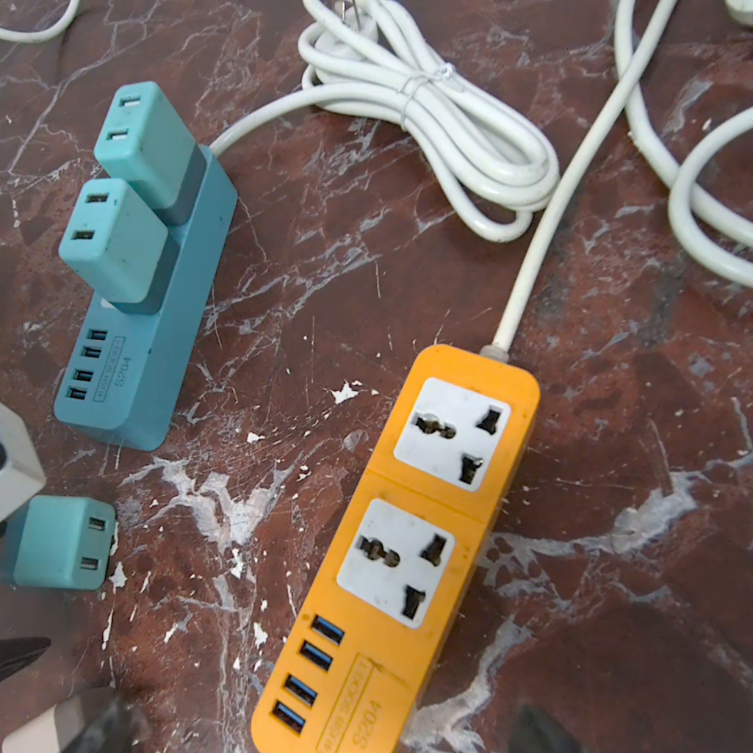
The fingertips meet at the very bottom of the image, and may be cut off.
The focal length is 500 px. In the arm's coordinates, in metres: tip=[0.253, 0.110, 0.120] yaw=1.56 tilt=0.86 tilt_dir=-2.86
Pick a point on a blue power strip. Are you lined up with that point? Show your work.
Blue power strip: pixel (125, 372)
Where the gripper would land if lowered straight down: (396, 689)
Offset right in the picture: about -0.129 m
Offset up in the picture: about 0.132 m
Picture right, in the arm's axes = (cos(yaw), sin(yaw)) = (cos(1.56), sin(1.56)) = (0.011, 1.000)
Picture up, in the arm's axes = (-sin(yaw), cos(yaw)) = (-1.000, 0.011)
Move = offset right * picture right + offset up * picture up = -0.129 * (0.011, 1.000) + 0.132 * (-1.000, 0.011) = (-0.133, -0.128) m
New position = tip + move = (0.253, 0.110) + (-0.133, -0.128) = (0.120, -0.018) m
Distance to move = sqrt((-0.133)^2 + (-0.128)^2) = 0.185 m
Lined up (within 0.02 m)? 0.185 >= 0.02, so no
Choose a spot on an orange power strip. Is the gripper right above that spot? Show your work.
Orange power strip: pixel (369, 632)
Where the gripper would land if lowered straight down: (396, 689)
Offset right in the picture: about -0.009 m
Offset up in the picture: about 0.018 m
Picture right, in the arm's axes = (cos(yaw), sin(yaw)) = (cos(1.56), sin(1.56)) = (0.011, 1.000)
Picture up, in the arm's axes = (-sin(yaw), cos(yaw)) = (-1.000, 0.011)
Move = offset right * picture right + offset up * picture up = -0.009 * (0.011, 1.000) + 0.018 * (-1.000, 0.011) = (-0.018, -0.009) m
New position = tip + move = (0.253, 0.110) + (-0.018, -0.009) = (0.235, 0.101) m
Distance to move = sqrt((-0.018)^2 + (-0.009)^2) = 0.02012 m
Lined up (within 0.02 m)? 0.02012 >= 0.02, so no
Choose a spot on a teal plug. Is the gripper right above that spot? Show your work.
Teal plug: pixel (62, 527)
Where the gripper would land if lowered straight down: (396, 689)
Offset right in the picture: about -0.160 m
Offset up in the picture: about 0.061 m
Picture right, in the arm's axes = (cos(yaw), sin(yaw)) = (cos(1.56), sin(1.56)) = (0.011, 1.000)
Picture up, in the arm's axes = (-sin(yaw), cos(yaw)) = (-1.000, 0.011)
Move = offset right * picture right + offset up * picture up = -0.160 * (0.011, 1.000) + 0.061 * (-1.000, 0.011) = (-0.063, -0.159) m
New position = tip + move = (0.253, 0.110) + (-0.063, -0.159) = (0.190, -0.049) m
Distance to move = sqrt((-0.063)^2 + (-0.159)^2) = 0.171 m
Lined up (within 0.02 m)? 0.171 >= 0.02, so no
